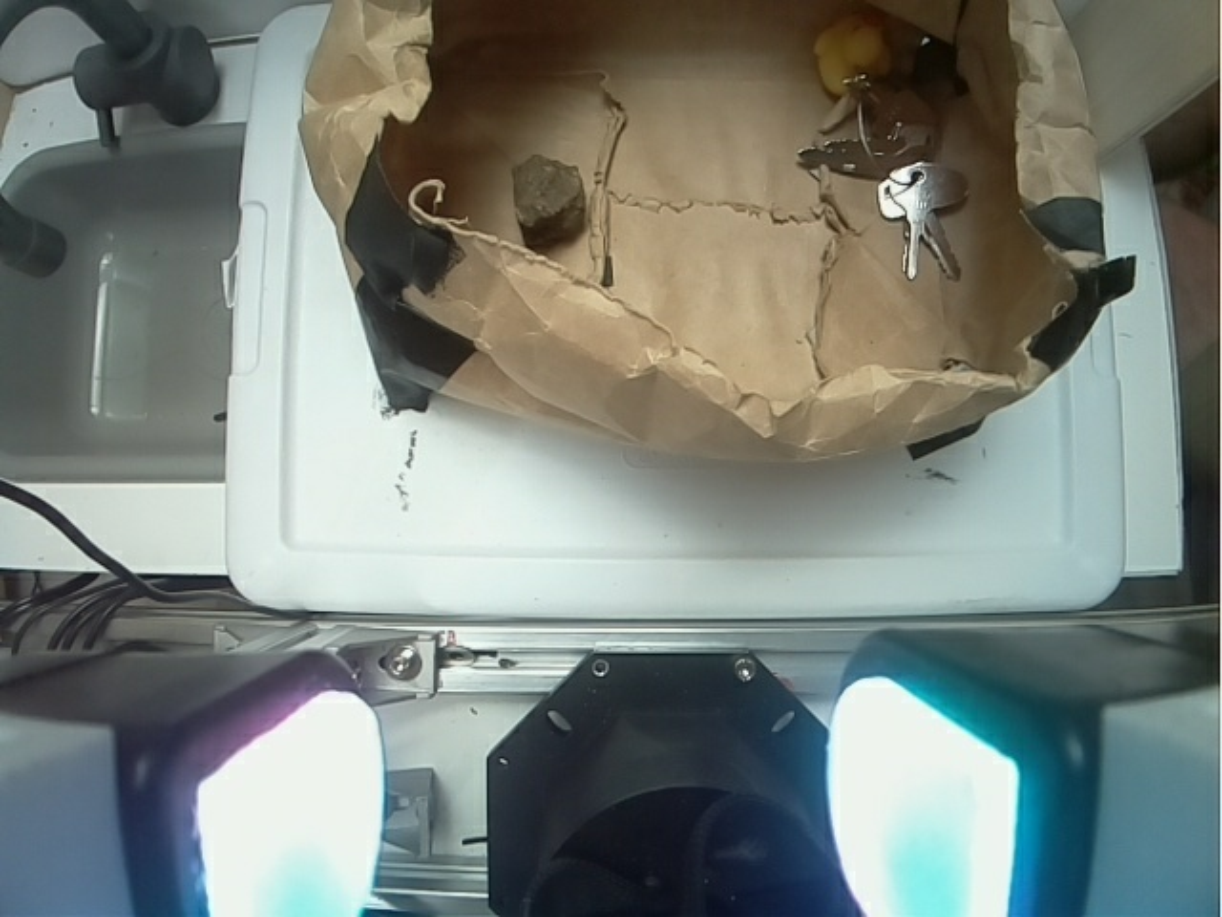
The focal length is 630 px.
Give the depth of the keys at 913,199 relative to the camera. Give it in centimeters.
Depth: 27.9 centimeters.
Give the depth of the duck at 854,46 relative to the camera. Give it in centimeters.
Depth: 26.2 centimeters.
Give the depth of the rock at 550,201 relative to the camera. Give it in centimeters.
Depth: 26.1 centimeters.
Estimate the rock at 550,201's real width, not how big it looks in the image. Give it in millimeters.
Maybe 30 millimeters.
